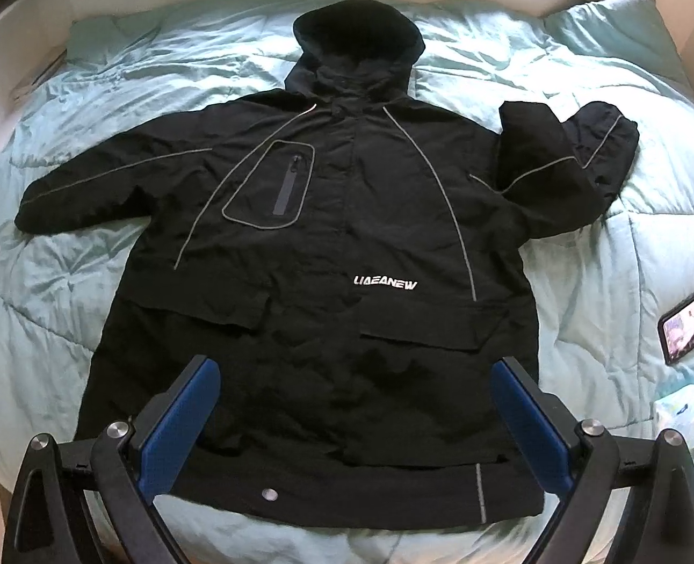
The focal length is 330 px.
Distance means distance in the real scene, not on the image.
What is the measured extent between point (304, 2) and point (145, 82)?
452 millimetres

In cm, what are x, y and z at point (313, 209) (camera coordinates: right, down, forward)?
(-4.7, -9.9, 45.3)

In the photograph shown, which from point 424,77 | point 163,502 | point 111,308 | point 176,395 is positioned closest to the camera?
point 176,395

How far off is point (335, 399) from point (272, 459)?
0.10 meters

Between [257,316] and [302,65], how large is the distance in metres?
0.49

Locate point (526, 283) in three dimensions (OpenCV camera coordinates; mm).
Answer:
(233, 4, 392)

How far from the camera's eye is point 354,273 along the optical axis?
41.0 centimetres

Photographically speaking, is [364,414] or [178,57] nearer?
[364,414]

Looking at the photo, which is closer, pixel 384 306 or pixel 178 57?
pixel 384 306

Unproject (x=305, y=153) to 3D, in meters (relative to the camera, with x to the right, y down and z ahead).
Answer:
(-0.065, -0.201, 0.494)

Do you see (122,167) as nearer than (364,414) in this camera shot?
No

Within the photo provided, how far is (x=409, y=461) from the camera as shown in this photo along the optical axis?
31.6 cm

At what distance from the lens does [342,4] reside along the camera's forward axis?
19.76 inches

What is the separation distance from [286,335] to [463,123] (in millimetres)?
457

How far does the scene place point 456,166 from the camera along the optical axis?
0.48 meters

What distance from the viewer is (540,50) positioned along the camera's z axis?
1.906 feet

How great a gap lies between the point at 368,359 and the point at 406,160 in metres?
0.31

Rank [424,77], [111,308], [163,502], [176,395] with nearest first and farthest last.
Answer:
[176,395] → [163,502] → [111,308] → [424,77]

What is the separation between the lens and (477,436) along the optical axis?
12.60 inches

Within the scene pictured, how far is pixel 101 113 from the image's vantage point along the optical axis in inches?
21.56

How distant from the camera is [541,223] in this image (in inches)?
16.05

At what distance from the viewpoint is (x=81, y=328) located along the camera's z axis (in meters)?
0.38

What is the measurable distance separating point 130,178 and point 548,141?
678 mm
